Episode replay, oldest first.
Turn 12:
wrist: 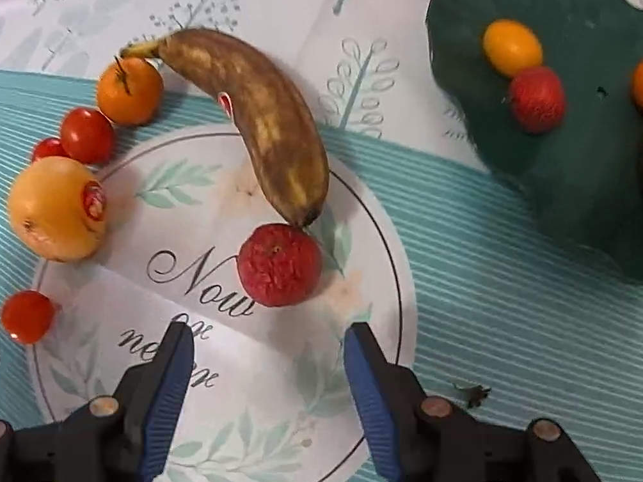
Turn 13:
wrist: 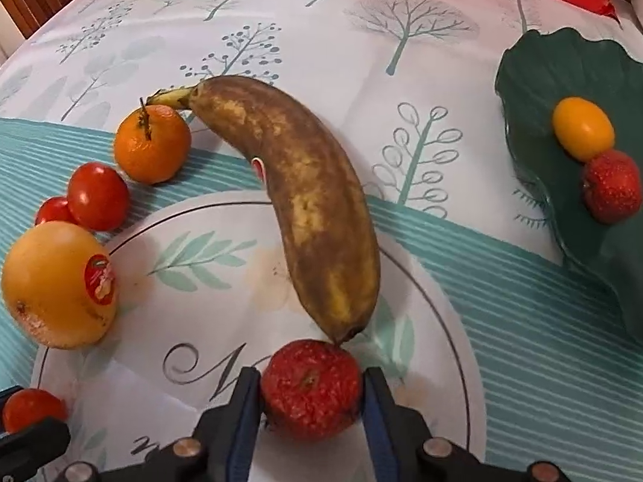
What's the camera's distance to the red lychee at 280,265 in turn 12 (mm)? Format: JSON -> {"answer_mm": 148}
